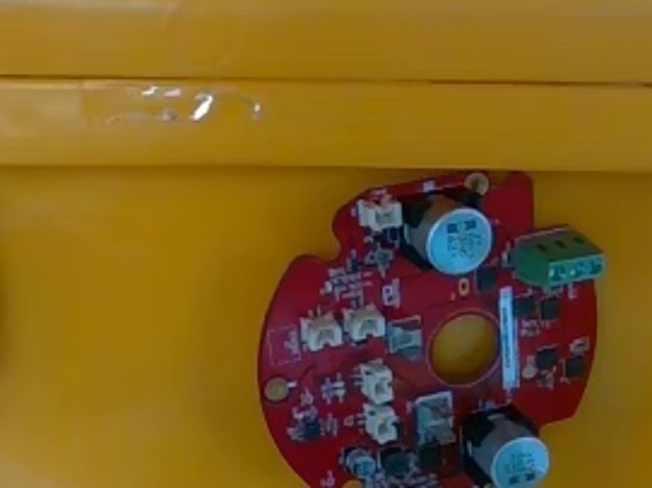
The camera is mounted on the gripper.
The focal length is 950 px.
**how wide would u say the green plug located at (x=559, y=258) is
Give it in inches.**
0.9

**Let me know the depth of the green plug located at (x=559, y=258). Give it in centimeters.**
22.4

